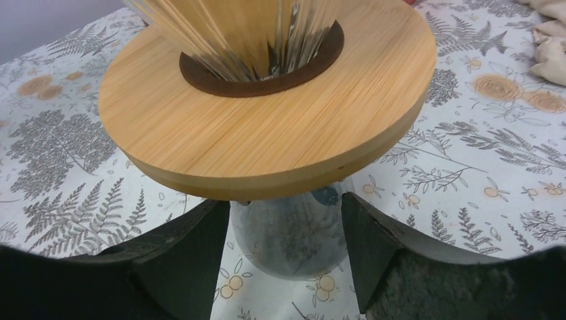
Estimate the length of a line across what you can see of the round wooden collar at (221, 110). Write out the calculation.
True span ~ 9.7 cm
Opposite edges: (103, 125), (428, 84)
Span in pixels = sqrt((428 - 103)**2 + (125 - 84)**2) = 328 px
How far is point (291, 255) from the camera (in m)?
0.197
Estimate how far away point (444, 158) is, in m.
0.235
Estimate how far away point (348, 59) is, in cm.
9.2
